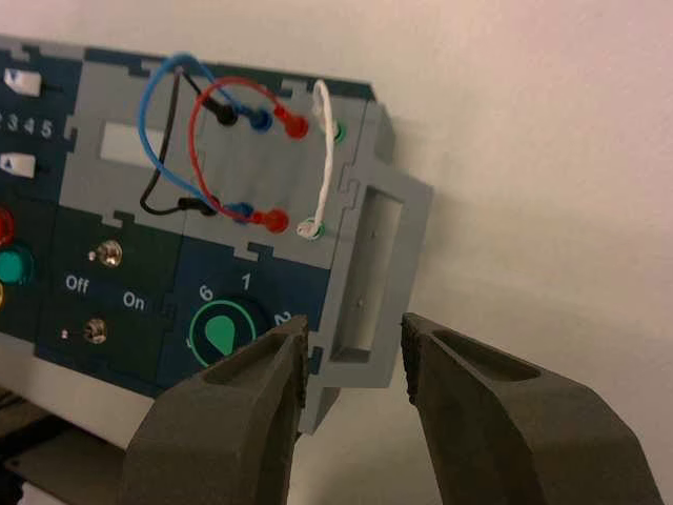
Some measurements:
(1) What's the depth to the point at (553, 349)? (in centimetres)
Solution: 31.4cm
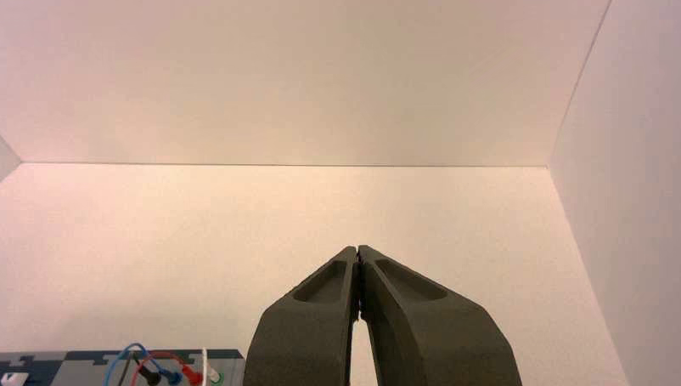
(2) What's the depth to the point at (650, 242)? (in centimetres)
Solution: 40.6cm
